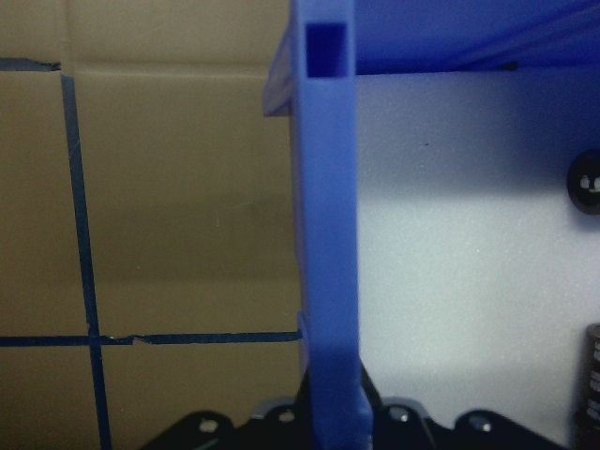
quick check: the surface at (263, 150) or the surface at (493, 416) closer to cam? surface at (493, 416)
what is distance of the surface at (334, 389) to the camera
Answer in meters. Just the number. 0.111
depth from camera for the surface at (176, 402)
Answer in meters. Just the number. 0.414
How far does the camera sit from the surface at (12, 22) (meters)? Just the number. 0.338
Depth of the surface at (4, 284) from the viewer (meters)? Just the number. 0.379
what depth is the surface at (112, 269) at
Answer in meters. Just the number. 0.383
